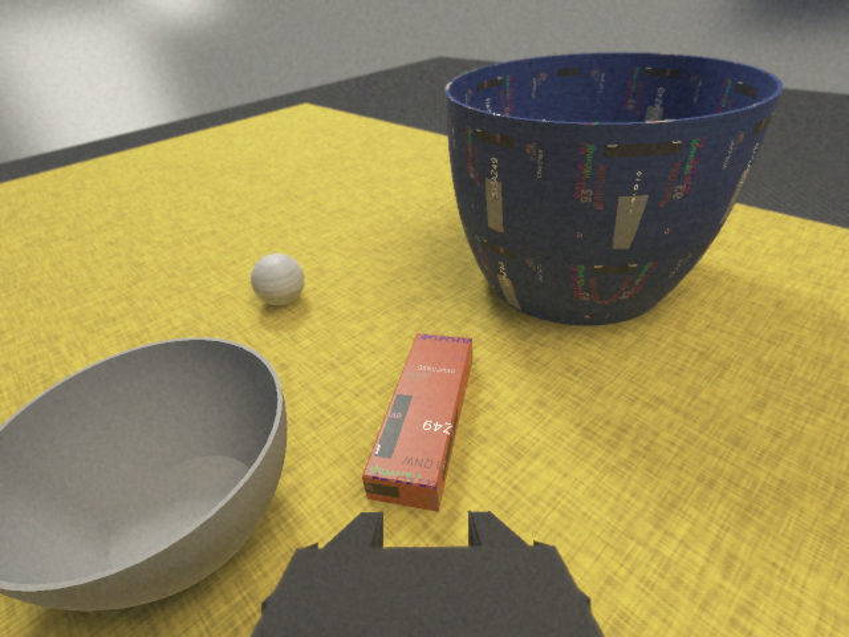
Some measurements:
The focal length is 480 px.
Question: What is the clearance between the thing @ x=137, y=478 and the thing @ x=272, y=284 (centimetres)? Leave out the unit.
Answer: 10.0

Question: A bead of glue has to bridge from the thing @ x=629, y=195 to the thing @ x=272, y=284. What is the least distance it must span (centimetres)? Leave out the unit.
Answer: 11.6

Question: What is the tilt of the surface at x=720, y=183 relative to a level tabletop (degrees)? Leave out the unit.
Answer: 88

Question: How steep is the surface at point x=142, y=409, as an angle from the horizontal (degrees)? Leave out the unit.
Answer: 68

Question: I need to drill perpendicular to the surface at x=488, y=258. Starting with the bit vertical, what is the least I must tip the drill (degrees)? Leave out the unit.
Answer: 74

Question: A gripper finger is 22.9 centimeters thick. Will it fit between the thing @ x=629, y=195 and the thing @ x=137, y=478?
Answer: No.

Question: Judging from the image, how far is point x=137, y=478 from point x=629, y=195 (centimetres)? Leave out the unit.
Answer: 26.3

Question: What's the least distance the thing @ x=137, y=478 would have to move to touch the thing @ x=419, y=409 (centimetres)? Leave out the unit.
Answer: 3.3

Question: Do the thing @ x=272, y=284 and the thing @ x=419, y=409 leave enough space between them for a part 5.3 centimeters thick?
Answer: Yes.

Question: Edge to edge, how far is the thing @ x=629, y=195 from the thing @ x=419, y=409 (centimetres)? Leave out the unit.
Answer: 4.6

